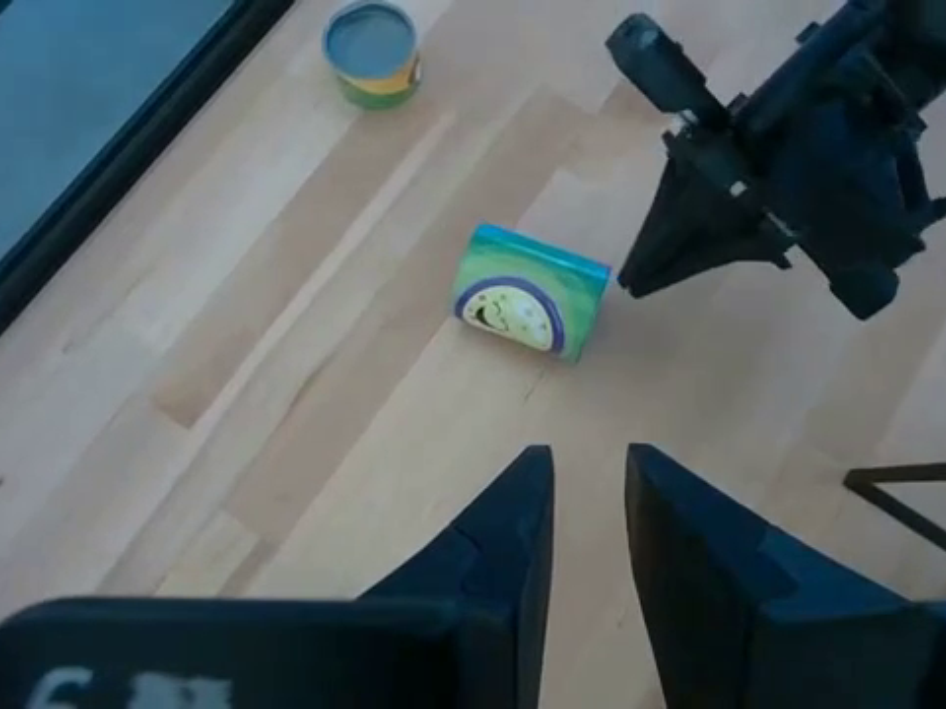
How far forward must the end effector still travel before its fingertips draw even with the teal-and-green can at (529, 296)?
27 centimetres more.
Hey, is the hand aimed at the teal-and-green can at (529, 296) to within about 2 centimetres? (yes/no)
no
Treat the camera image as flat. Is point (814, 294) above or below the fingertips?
Point (814, 294) appears above the fingertips in the camera image.
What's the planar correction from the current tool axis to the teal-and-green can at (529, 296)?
Move the gripper 1 centimetre to the left and 4 centimetres down.
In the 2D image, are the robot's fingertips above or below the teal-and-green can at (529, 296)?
In the 2D image, the robot's fingertips are below the teal-and-green can at (529, 296).
